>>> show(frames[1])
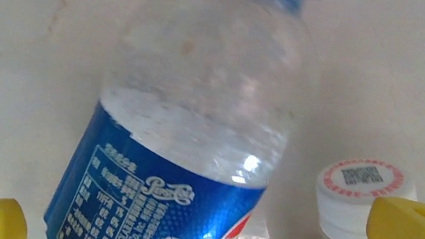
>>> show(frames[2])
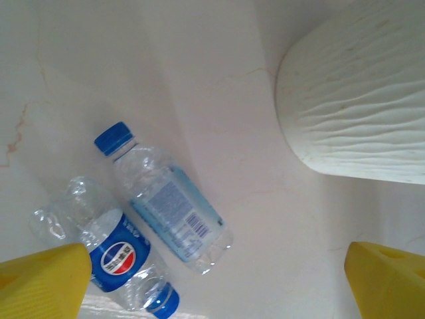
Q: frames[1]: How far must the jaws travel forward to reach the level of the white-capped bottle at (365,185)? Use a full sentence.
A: Counting only the direction the gripper points, the white-capped bottle at (365,185) is ahead of the jaw tips by 1.9 centimetres.
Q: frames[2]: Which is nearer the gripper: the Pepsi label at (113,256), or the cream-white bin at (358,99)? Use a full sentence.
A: Of the Pepsi label at (113,256) and the cream-white bin at (358,99), the one with less distance to the fingertips is the Pepsi label.
